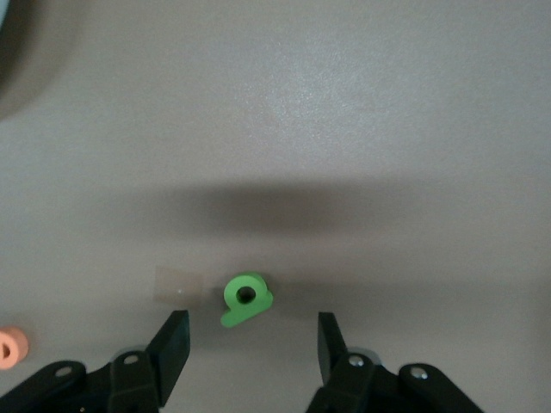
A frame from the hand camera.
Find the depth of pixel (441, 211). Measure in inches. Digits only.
7.0

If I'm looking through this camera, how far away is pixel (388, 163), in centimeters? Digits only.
17.7

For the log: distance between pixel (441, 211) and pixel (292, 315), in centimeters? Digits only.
10.2

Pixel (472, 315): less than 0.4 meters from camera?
yes

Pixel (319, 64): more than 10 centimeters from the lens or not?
yes

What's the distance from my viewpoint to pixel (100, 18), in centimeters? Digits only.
17.8

